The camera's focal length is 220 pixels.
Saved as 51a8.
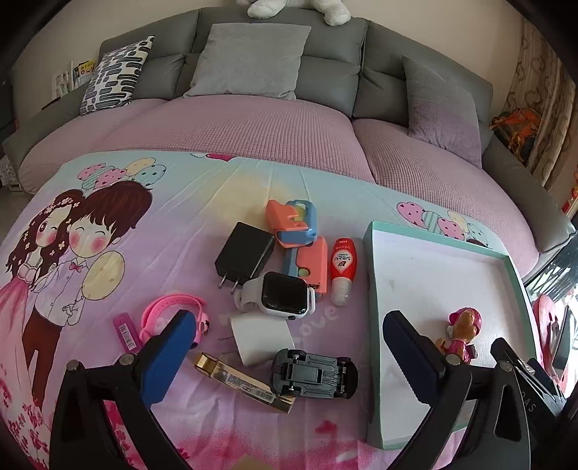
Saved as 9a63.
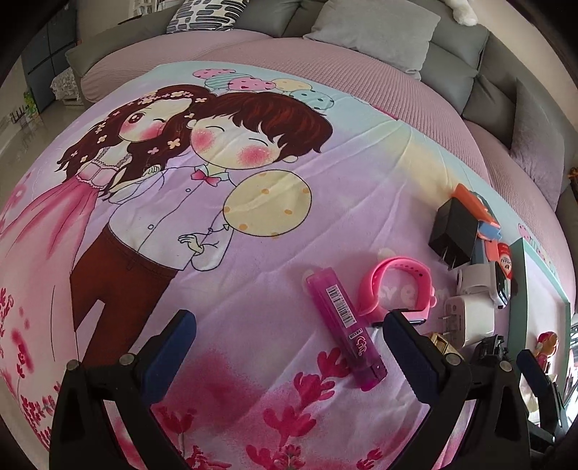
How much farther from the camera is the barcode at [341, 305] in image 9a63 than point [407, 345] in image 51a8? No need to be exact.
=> 0.05 m
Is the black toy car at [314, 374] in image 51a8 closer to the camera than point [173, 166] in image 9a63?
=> Yes
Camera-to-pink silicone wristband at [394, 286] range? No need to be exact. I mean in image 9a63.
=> 0.15 m
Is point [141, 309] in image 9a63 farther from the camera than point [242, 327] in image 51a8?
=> No
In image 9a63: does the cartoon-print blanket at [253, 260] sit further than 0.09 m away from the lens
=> Yes
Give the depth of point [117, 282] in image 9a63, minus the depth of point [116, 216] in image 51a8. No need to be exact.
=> -0.11 m
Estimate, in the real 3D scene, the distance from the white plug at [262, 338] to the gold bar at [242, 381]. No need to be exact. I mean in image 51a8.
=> 0.04 m
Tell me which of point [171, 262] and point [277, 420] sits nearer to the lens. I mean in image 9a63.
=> Point [277, 420]
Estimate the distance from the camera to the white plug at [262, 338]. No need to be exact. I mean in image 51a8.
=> 0.16 m
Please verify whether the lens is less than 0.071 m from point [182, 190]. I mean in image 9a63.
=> No
